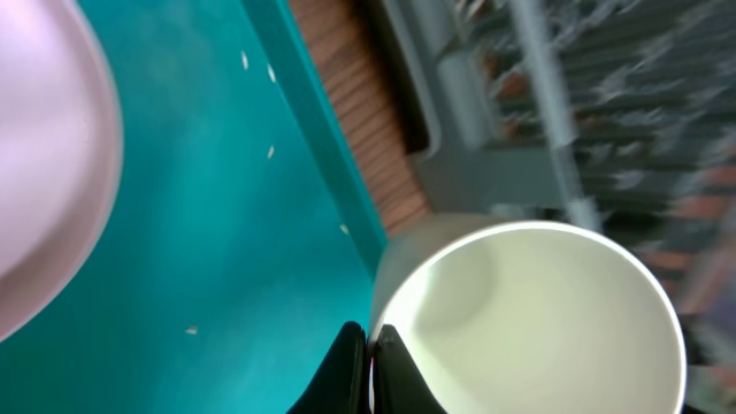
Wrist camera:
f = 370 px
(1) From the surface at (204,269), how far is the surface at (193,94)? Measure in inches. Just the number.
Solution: 3.4
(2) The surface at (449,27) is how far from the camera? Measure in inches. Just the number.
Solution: 6.9
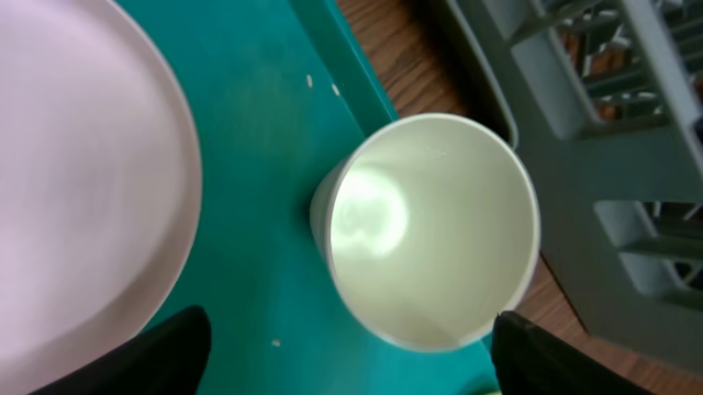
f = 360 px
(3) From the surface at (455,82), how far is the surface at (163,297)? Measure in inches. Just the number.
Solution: 7.5
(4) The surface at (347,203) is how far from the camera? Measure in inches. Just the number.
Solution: 7.5
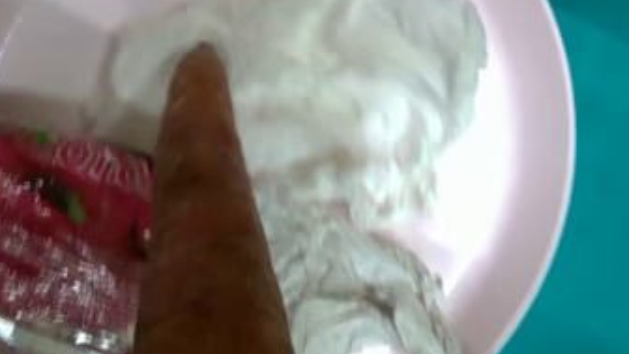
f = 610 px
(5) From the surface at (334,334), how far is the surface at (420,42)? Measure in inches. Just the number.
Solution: 3.6
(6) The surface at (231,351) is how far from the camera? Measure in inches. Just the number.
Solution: 3.2
